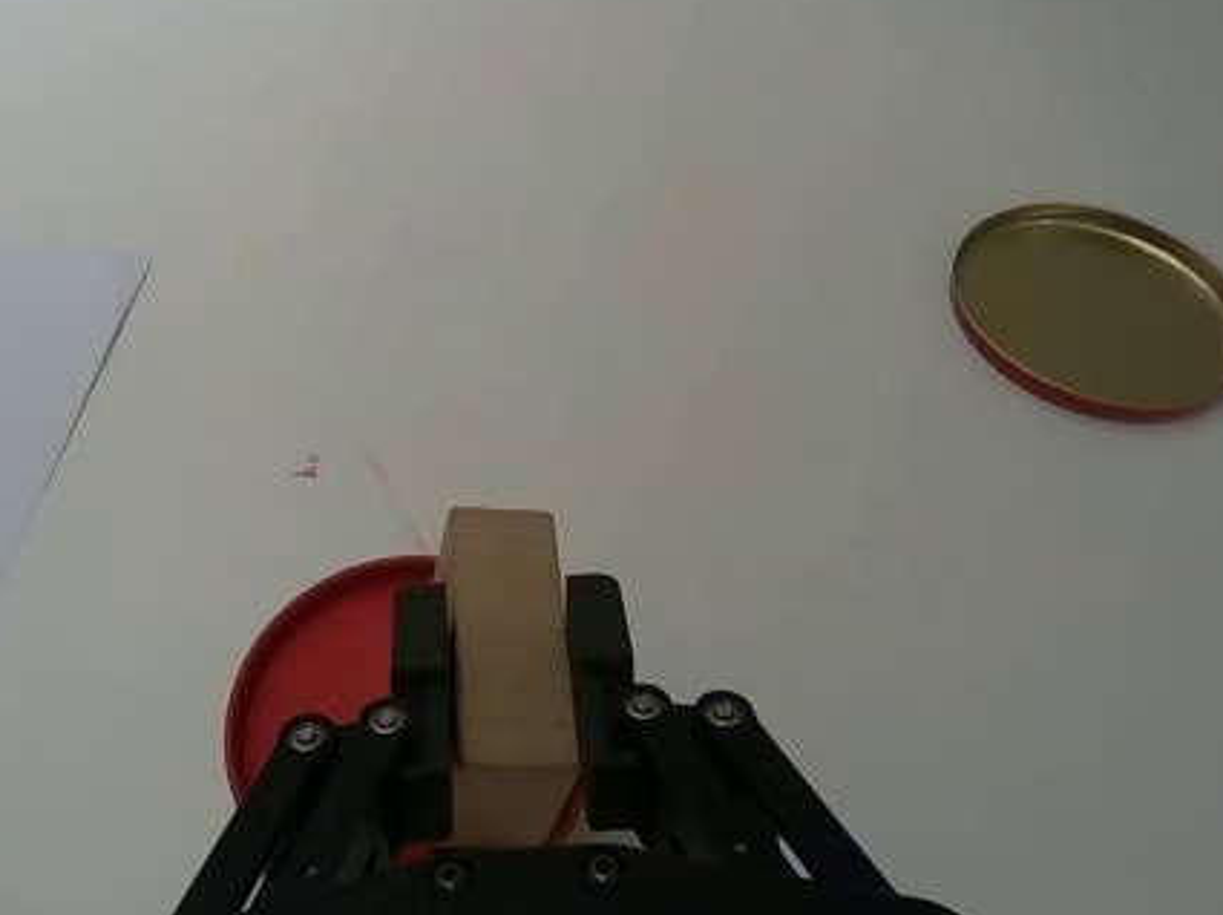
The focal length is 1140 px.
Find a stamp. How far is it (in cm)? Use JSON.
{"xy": [499, 579], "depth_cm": 17.1}
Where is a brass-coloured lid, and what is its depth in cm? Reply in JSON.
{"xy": [1103, 306], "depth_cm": 27.1}
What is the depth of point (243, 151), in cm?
31.6
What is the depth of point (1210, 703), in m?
0.21
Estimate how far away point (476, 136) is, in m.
0.32
